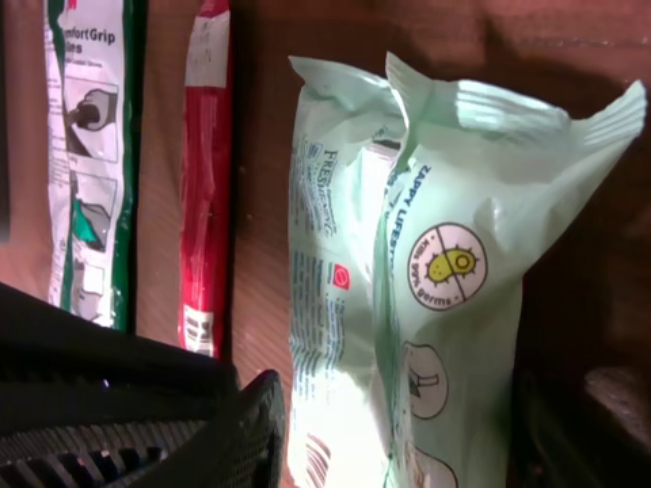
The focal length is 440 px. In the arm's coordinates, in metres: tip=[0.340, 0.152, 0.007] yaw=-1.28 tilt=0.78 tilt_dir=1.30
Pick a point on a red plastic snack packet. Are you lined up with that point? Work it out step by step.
Red plastic snack packet: at (201, 309)
Going straight down, the gripper lands at: (384, 403)
Offset right in the picture ≈ -0.101 m
Offset up in the picture ≈ 0.005 m
Picture right, in the arm's axes = (cos(yaw), sin(yaw)) = (cos(-1.28), sin(-1.28)) = (0.287, -0.958)
Picture up, in the arm's axes = (-sin(yaw), cos(yaw)) = (0.958, 0.287)
Move = offset right × picture right + offset up × picture up = -0.101 × (0.287, -0.958) + 0.005 × (0.958, 0.287) = (-0.024, 0.098) m
Target = tip + move = (0.340, 0.152) + (-0.024, 0.098) = (0.316, 0.250) m
Distance to move = √((-0.024)² + 0.098²) = 0.101 m
Lined up (within 0.02 m)? 0.101 ≥ 0.02, so no
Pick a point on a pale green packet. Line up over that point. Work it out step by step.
Pale green packet: at (502, 164)
Going straight down, the gripper lands at: (384, 403)
Offset right in the picture ≈ 0.026 m
Offset up in the picture ≈ 0.049 m
Picture right, in the arm's axes = (cos(yaw), sin(yaw)) = (cos(-1.28), sin(-1.28)) = (0.287, -0.958)
Picture up, in the arm's axes = (-sin(yaw), cos(yaw)) = (0.958, 0.287)
Move = offset right × picture right + offset up × picture up = 0.026 × (0.287, -0.958) + 0.049 × (0.958, 0.287) = (0.054, -0.011) m
Target = tip + move = (0.340, 0.152) + (0.054, -0.011) = (0.394, 0.141) m
Distance to move = √(0.054² + (-0.011)²) = 0.055 m
Already lined up (within 0.02 m)? 0.055 ≥ 0.02, so no
